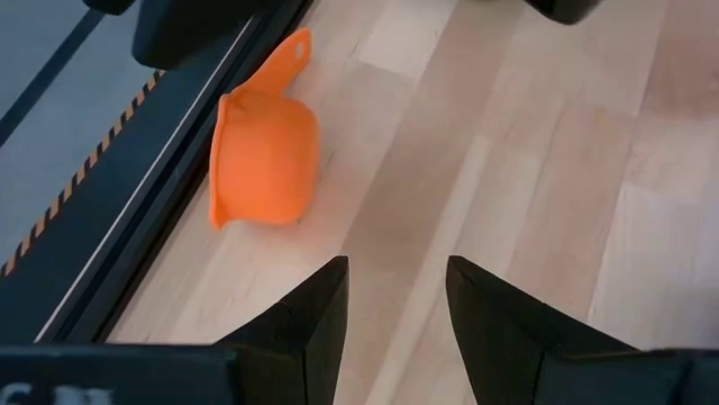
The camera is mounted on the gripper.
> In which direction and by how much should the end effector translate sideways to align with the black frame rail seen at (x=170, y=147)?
left: 12.8 cm
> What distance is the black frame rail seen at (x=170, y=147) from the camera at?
22.0 cm
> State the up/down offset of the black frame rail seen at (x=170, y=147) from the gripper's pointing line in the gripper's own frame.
up: 1.4 cm
